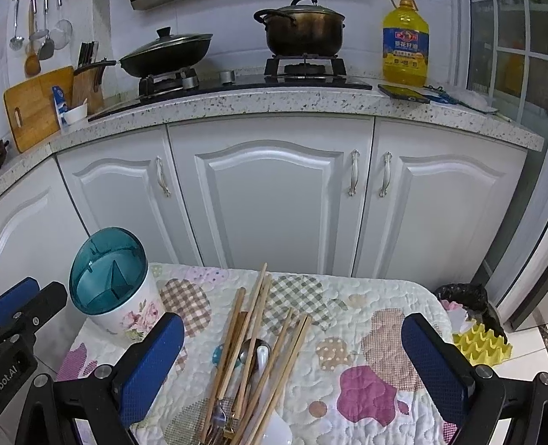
The front-to-back separation from the counter at column 286, row 103 back to pixel column 222, row 258 is 298 mm.
Of the holder at column 111, row 280 and pixel column 244, row 142, the camera is closer to the holder at column 111, row 280.
The utensils at column 248, row 372 sits 276 mm from the camera.
The estimated distance from pixel column 136, row 105 to the counter at column 286, row 103 is 402 mm.
Comparing how far pixel column 405, row 167 and pixel column 382, row 43 are from the camera, the farther is pixel column 382, row 43.
Measured from the camera, pixel column 136, row 105 is 554 mm away.
